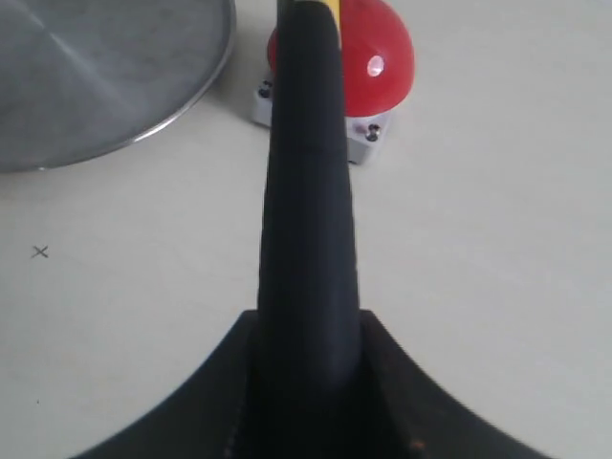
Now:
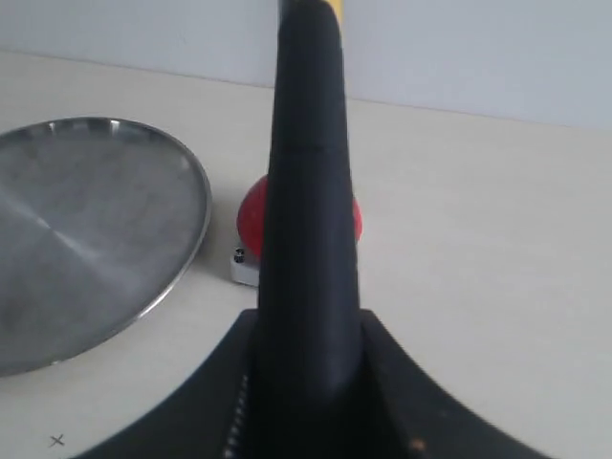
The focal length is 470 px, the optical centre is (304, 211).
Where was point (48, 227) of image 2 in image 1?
[42, 27]
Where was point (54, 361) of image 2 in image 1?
[41, 168]
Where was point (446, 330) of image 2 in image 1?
[486, 209]
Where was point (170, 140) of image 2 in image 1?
out of view
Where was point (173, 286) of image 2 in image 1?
[182, 112]
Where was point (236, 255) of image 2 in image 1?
[261, 89]
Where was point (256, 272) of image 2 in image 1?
hidden
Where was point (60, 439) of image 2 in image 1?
[44, 251]
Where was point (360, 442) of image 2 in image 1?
on the gripper
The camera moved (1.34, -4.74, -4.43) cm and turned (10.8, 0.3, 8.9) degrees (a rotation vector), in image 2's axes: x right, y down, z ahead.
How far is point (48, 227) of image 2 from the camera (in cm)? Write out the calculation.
In image 1: (42, 27)
Lens distortion: small
With the camera's turn undone = (42, 27) rotated by (-10.8, -0.3, -8.9) degrees = (33, 163)
Disparity in y = 163 - 227 = -64 px
Pixels from centre = 163 - 211 = -48 px
Depth = (focal length × move down - pixels from centre × move ahead) / disparity = (470 × (-4.74) - (-48) × (-4.43)) / (-64) = (-2227.8 - 212.64) / (-64) = -2440.44 / (-64) = 38.1 cm
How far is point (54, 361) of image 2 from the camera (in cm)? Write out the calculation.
In image 1: (41, 168)
Lens distortion: small
With the camera's turn undone = (41, 168) rotated by (-10.8, -0.3, -8.9) degrees = (39, 299)
Disparity in y = 299 - 361 = -62 px
Pixels from centre = 299 - 211 = 88 px
Depth = (focal length × move down - pixels from centre × move ahead) / disparity = (470 × (-4.74) - 88 × (-4.43)) / (-62) = (-2227.8 - (-389.84)) / (-62) = -1837.96 / (-62) = 29.6 cm
